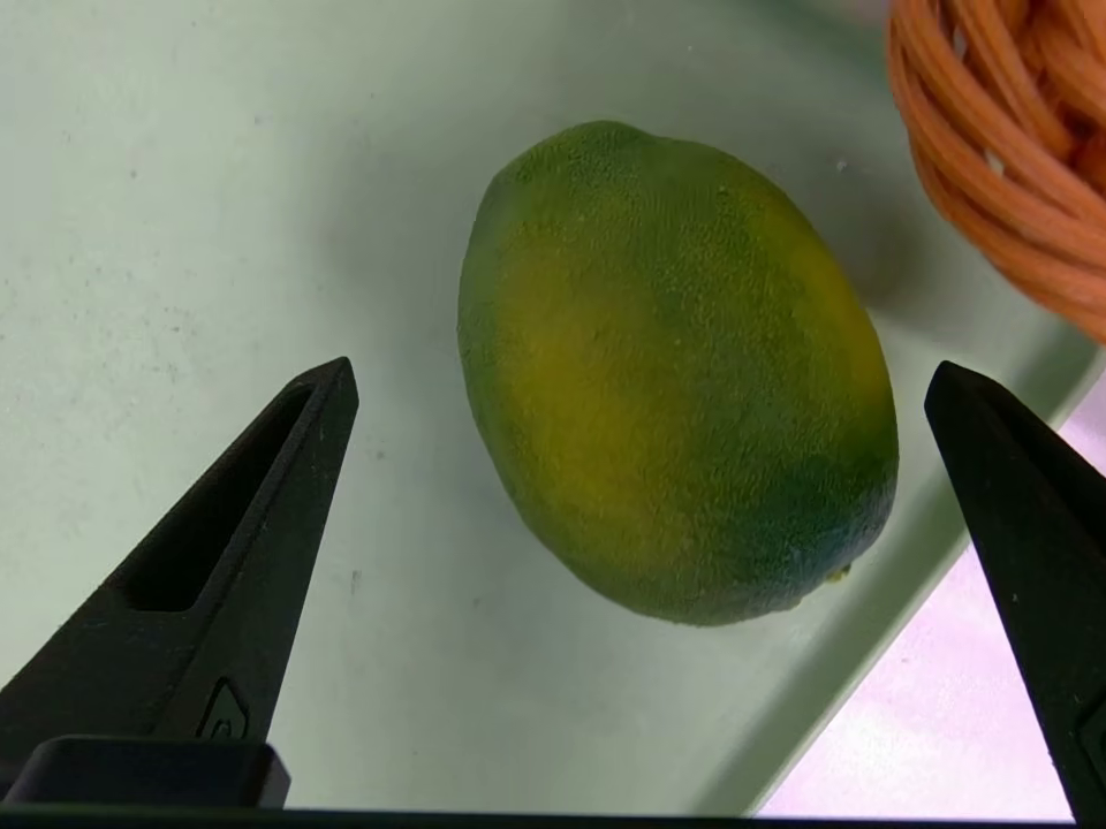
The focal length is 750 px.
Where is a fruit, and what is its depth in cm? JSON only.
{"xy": [672, 369], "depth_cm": 9.9}
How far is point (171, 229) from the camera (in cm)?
16.6
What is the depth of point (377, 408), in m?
0.173
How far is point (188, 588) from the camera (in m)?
0.085
